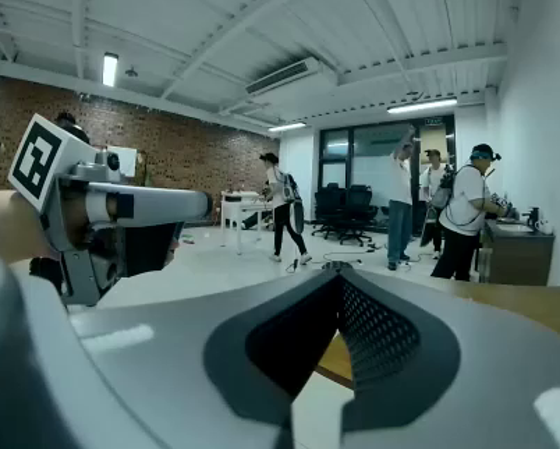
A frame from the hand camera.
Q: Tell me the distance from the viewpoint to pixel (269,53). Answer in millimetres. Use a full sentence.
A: From the lens, pixel (269,53) is about 2428 millimetres away.
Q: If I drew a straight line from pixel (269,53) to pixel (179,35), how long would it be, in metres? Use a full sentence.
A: Measured in 3D, the distance from pixel (269,53) to pixel (179,35) is 1.288 metres.
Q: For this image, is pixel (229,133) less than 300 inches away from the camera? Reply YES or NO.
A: YES
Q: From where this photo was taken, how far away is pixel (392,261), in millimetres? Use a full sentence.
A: The distance between the lens and pixel (392,261) is 2514 millimetres.
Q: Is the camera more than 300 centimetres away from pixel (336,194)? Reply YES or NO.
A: YES
